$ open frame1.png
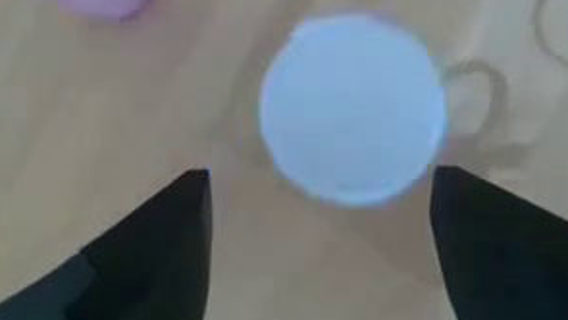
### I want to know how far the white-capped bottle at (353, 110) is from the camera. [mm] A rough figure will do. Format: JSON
{"estimate_mm": 84}

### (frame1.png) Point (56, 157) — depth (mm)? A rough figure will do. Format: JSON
{"estimate_mm": 153}

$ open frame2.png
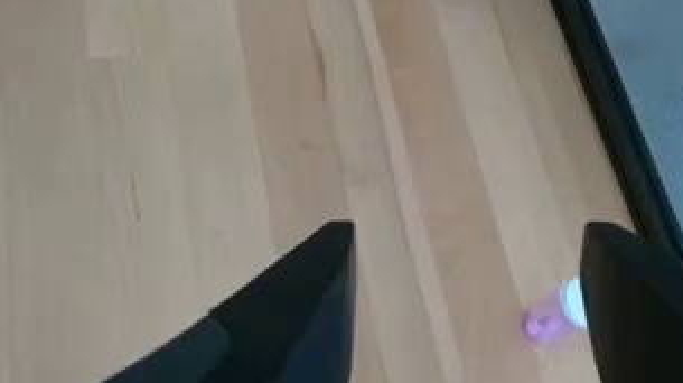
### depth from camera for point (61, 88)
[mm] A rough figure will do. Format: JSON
{"estimate_mm": 439}

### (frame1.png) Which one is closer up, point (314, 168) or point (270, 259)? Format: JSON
{"estimate": "point (314, 168)"}

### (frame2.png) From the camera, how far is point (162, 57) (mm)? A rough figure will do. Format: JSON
{"estimate_mm": 460}

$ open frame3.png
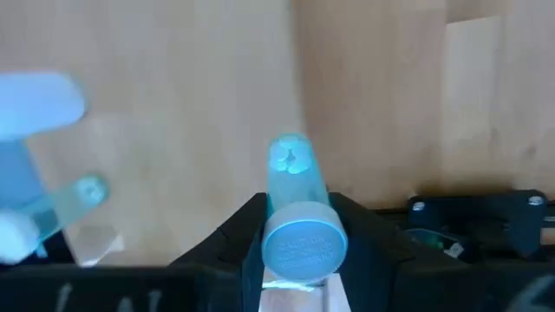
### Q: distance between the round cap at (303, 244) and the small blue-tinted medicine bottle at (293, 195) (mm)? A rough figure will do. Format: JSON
{"estimate_mm": 16}

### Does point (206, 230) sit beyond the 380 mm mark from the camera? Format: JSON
{"estimate": false}

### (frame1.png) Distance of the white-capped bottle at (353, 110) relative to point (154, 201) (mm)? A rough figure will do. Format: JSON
{"estimate_mm": 31}

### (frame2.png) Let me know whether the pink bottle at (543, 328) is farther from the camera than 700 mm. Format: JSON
{"estimate": false}

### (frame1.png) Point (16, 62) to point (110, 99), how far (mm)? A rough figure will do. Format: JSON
{"estimate_mm": 26}

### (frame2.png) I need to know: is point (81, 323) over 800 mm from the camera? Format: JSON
{"estimate": false}

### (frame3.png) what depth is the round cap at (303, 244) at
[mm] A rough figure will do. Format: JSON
{"estimate_mm": 77}

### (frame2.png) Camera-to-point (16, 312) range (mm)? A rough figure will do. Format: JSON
{"estimate_mm": 388}

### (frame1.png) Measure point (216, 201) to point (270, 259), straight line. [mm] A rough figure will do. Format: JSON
{"estimate_mm": 19}

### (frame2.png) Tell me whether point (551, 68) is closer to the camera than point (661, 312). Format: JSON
{"estimate": false}

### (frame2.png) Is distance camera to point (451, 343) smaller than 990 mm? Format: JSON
{"estimate": true}

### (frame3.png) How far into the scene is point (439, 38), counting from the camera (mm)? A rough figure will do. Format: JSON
{"estimate_mm": 255}

